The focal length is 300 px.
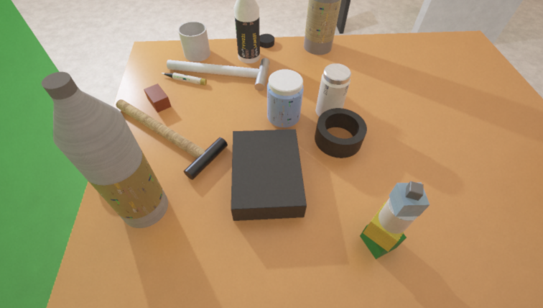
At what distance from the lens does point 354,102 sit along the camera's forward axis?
77.8 centimetres

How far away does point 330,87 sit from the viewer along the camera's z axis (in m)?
0.652

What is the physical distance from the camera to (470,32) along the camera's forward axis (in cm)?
99.1

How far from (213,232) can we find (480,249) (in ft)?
1.629

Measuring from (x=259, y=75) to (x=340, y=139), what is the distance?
301 mm

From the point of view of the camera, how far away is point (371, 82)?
828mm

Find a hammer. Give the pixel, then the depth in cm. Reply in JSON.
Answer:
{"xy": [225, 70], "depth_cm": 81.7}

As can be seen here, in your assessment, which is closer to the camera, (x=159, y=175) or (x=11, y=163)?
(x=159, y=175)

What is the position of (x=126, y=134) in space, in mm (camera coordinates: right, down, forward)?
(-202, -26, 416)

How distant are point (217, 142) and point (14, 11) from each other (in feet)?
2.322

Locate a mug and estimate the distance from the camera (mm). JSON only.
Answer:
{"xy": [195, 43], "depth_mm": 827}

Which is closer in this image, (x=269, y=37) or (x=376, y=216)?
(x=376, y=216)

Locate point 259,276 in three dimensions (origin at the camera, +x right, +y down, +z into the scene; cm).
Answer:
(-2.0, 21.1, 51.2)

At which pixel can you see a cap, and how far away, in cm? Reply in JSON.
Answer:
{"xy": [266, 40], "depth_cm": 91.1}

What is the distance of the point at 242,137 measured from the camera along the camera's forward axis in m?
0.635

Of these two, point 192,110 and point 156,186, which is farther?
point 192,110

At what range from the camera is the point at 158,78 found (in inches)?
32.50

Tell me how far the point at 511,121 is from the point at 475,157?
0.579ft

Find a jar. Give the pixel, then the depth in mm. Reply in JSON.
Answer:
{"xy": [333, 88], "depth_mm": 650}

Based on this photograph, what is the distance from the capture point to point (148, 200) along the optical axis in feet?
1.687

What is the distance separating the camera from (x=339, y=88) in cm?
65.0
